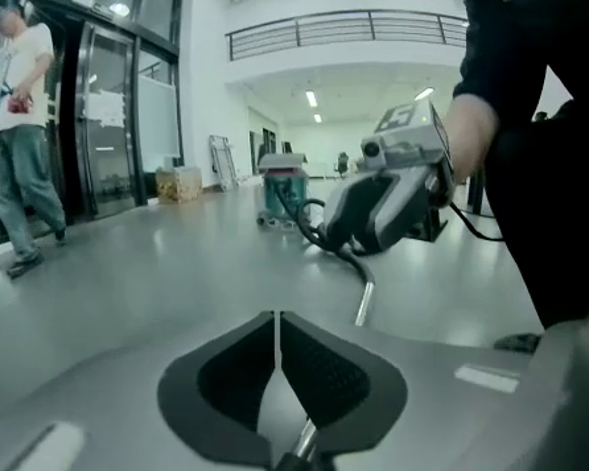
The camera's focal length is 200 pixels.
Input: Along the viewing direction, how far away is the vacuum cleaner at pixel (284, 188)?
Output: 1.24 meters
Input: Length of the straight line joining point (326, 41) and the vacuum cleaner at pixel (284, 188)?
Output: 3.90 meters
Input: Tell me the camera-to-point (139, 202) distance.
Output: 2.24 meters
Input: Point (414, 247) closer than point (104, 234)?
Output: yes
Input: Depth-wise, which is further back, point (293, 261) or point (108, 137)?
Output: point (108, 137)
